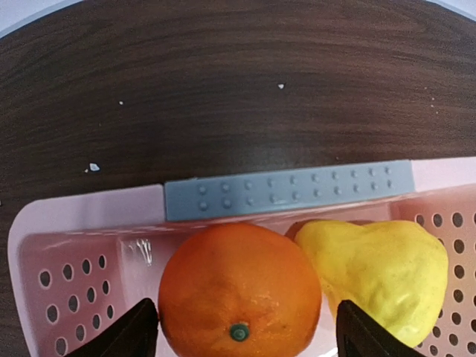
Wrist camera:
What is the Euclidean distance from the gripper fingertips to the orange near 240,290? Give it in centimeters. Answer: about 2.2 centimeters
